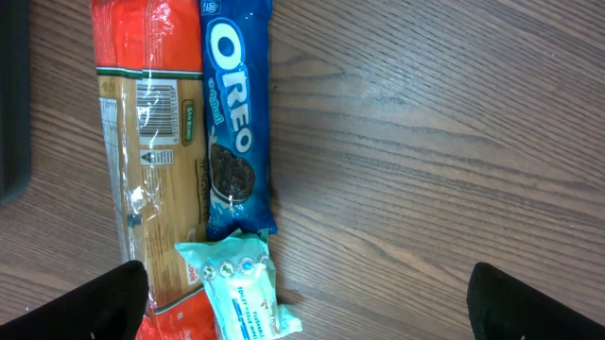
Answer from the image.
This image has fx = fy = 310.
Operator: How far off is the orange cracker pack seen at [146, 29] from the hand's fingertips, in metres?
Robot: Approximately 0.184 m.
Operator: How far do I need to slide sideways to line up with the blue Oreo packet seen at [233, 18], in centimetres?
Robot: Left: 4.5 cm.
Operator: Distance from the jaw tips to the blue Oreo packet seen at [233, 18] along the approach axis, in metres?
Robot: Approximately 0.152 m.
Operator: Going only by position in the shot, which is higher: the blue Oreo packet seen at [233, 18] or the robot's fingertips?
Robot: The blue Oreo packet seen at [233, 18].
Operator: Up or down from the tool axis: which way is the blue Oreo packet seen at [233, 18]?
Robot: Up.
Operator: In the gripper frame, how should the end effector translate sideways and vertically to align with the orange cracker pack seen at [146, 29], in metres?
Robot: Left: 0.099 m and up: 0.068 m.
